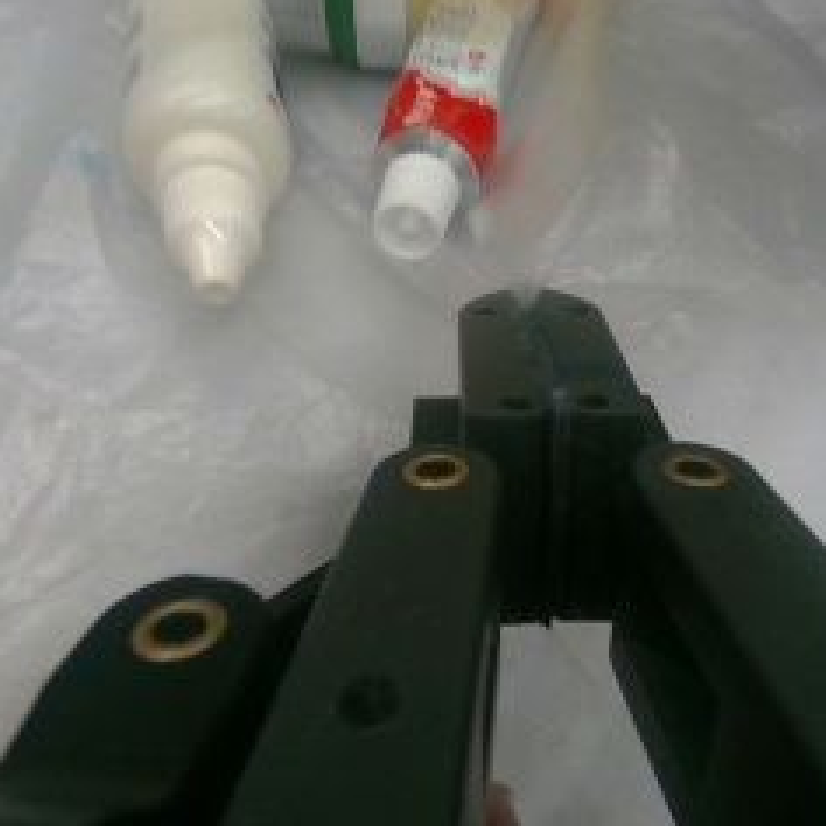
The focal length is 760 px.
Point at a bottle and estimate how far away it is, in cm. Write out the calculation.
Pixel: (208, 141)
Opposite edges: (124, 145), (288, 145)
Span in the image = 288 − 124 = 164 px
Real span ≈ 3.0 cm
Depth = focal length × real span / span in the image = 760 × 3.0 / 164 = 13.9 cm
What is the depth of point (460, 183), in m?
0.155
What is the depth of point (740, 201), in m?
0.175
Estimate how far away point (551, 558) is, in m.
0.088
